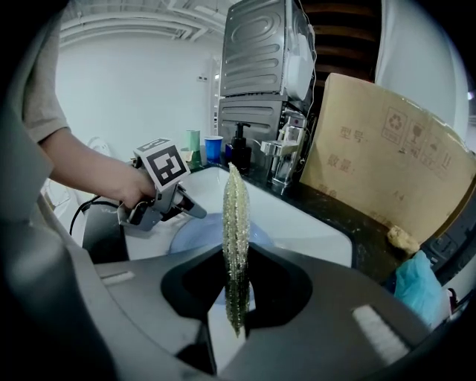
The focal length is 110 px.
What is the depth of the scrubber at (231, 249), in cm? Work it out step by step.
True size ≈ 2.1 cm
Edges: (222, 249), (248, 249)
Apparent size = 248 - 222 = 26 px
Distance = focal length × true size / apparent size = 110 × 2.1 / 26 = 8.9 cm
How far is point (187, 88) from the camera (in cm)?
149.4
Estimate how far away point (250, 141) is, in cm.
67.4
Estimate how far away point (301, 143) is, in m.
0.244
